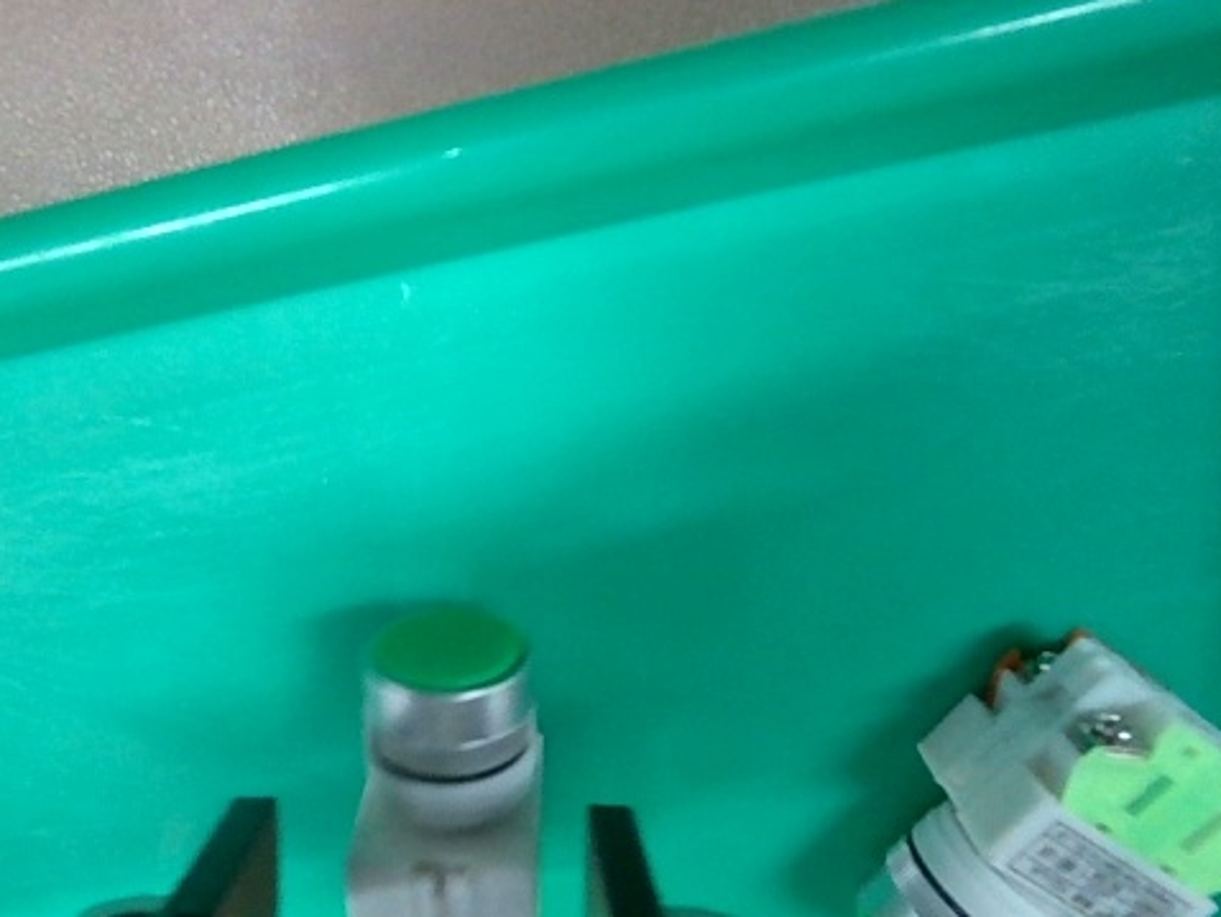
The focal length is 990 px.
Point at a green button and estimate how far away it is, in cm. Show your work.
Position in the image: (445, 800)
Endpoints: (358, 814), (539, 819)
Apparent span = √((539 - 358)² + (819 - 814)²) = 181 px
True span ≈ 2.9 cm
Distance from the camera = focal length × true span / apparent span = 990 × 2.9 / 181 = 15.9 cm
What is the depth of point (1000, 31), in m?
0.112
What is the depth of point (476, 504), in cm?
16.6
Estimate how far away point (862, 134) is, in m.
0.131
